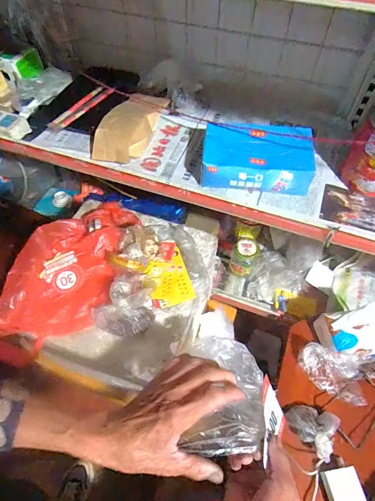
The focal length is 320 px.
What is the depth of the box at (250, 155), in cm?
57.7
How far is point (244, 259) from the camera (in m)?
0.802
